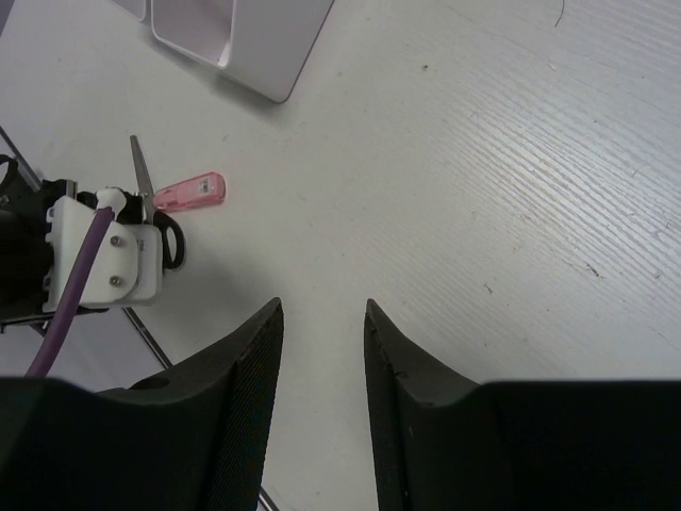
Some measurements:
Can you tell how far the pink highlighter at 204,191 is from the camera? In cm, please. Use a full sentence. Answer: The distance from the camera to the pink highlighter at 204,191 is 37.1 centimetres.
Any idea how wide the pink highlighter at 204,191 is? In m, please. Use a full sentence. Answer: From the image, the width of the pink highlighter at 204,191 is estimated at 0.025 metres.
